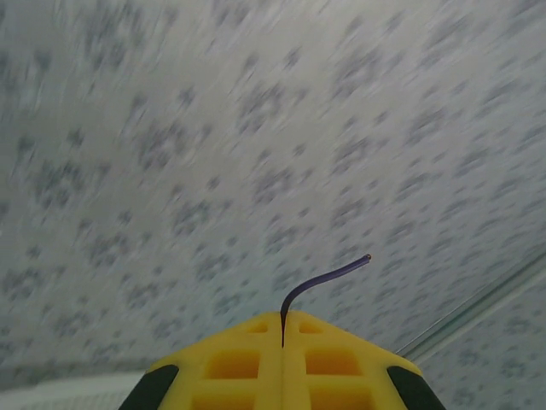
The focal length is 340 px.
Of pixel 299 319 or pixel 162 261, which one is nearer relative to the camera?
pixel 299 319

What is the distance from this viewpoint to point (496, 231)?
1.882ft

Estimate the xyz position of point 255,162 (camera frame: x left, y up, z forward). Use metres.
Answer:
(0.020, 0.040, 0.314)

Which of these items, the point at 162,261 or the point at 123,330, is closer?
the point at 162,261

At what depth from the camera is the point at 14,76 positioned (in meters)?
0.209

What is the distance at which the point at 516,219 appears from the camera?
1.861 ft

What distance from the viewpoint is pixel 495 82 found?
0.343 meters

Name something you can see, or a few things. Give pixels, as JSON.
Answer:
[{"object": "thin dark purple wire", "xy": [328, 277]}]

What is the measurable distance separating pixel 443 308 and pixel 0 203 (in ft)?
2.620

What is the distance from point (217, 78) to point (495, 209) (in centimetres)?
48.4

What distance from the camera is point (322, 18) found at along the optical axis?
246mm

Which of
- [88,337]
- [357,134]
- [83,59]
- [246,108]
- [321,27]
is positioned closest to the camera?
[83,59]

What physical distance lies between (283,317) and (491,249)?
66.5 centimetres

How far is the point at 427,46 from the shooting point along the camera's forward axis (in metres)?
0.290

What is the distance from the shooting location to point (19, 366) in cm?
40.2

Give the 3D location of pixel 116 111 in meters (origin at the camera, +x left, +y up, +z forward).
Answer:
(0.118, 0.069, 0.243)

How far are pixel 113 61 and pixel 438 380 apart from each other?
919mm

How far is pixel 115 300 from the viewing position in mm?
379
